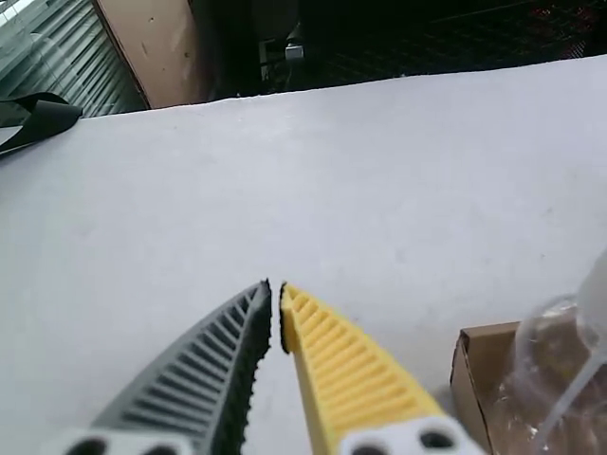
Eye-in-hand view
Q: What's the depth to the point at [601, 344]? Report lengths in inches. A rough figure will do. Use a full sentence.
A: From where the picture was taken, the point at [601, 344] is about 5 in away.
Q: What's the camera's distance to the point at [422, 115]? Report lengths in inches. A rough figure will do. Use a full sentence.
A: The estimated depth of the point at [422, 115] from the camera is 14 in.
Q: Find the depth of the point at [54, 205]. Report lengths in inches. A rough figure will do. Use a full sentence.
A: Looking through the camera, the point at [54, 205] is about 15 in away.
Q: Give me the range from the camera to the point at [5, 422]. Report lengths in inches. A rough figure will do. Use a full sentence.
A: The point at [5, 422] is at a depth of 10 in.
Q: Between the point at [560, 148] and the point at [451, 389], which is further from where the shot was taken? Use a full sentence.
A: In this photo, of the point at [451, 389] and the point at [560, 148], the more distant one is the point at [560, 148].
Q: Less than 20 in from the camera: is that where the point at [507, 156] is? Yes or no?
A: yes
